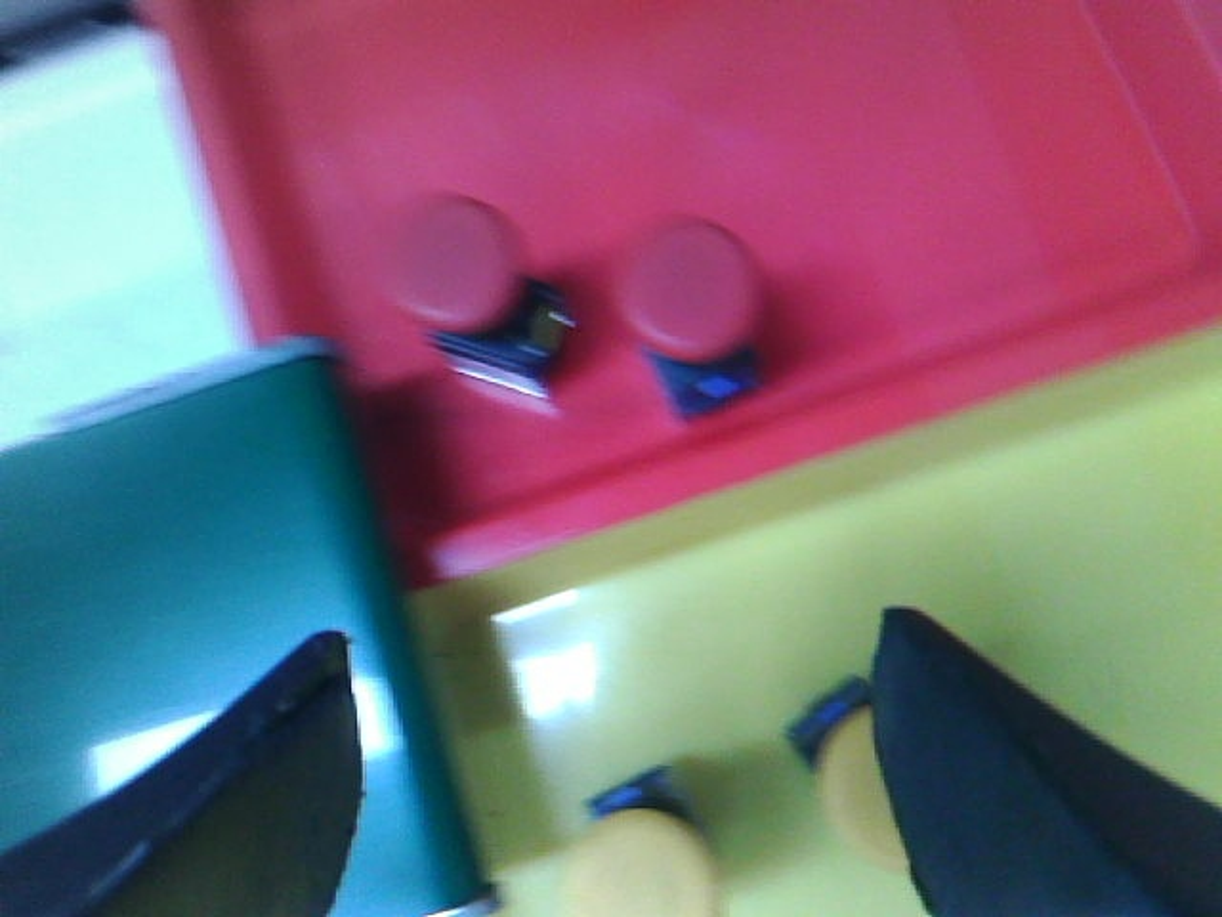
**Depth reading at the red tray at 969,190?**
around 32.3 cm

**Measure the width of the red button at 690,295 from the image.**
around 3.6 cm

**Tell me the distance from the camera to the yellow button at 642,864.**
around 22.6 cm

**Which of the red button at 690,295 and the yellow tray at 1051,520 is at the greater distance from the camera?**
the yellow tray

